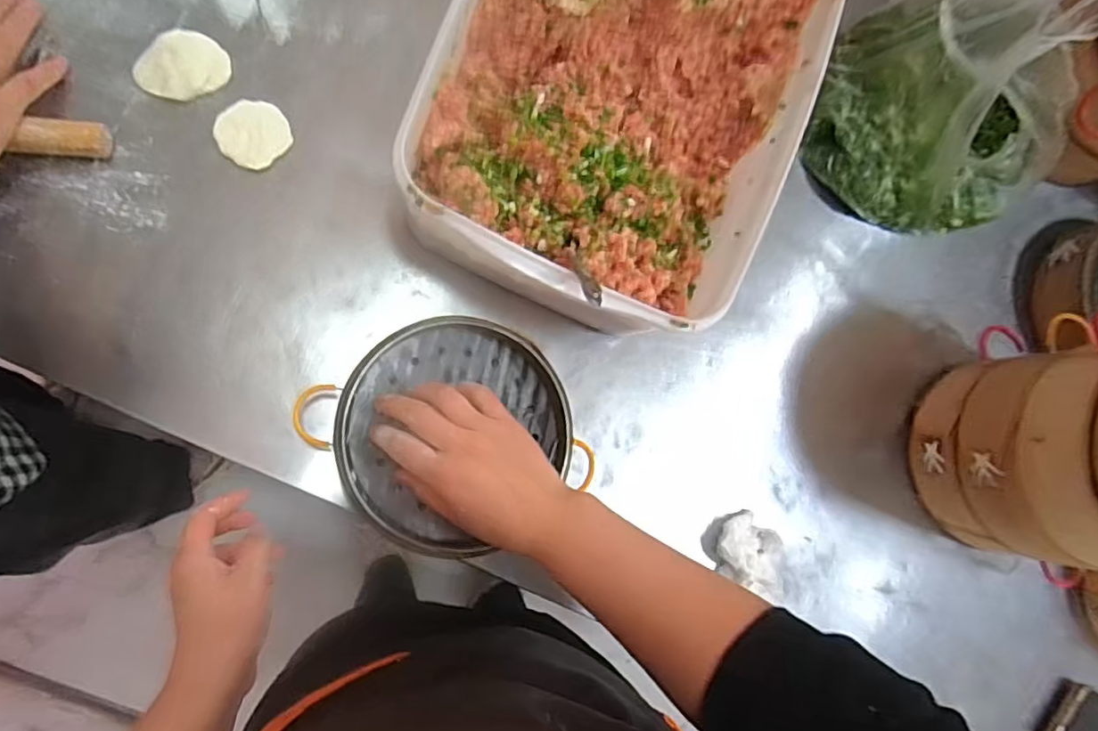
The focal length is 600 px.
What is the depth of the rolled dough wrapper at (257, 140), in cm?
48.7
